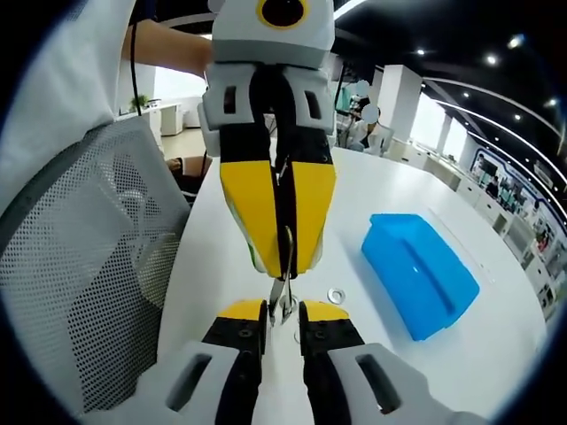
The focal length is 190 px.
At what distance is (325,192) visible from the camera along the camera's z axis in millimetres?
76

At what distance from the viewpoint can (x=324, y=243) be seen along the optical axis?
245mm

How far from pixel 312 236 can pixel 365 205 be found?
321mm

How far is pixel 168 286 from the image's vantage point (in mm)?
151

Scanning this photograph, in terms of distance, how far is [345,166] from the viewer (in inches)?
21.34

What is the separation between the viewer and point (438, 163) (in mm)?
2251

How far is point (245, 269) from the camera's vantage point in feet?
0.624

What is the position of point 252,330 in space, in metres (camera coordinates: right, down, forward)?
(-0.014, 0.050, 0.070)

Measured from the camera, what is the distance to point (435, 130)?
11.975ft

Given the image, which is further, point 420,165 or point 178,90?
point 178,90

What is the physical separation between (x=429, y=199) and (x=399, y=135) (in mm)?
4100

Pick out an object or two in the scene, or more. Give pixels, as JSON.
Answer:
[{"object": "thin metal tweezers", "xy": [287, 294]}, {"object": "blue container", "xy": [421, 270]}]

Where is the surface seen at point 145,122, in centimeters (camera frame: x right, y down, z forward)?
(-18.4, -12.4, 17.3)

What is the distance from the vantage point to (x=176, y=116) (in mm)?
3072

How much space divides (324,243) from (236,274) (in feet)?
0.397

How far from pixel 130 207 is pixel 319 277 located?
0.231 metres

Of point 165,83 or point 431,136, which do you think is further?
point 431,136

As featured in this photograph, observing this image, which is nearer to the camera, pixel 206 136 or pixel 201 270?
pixel 206 136
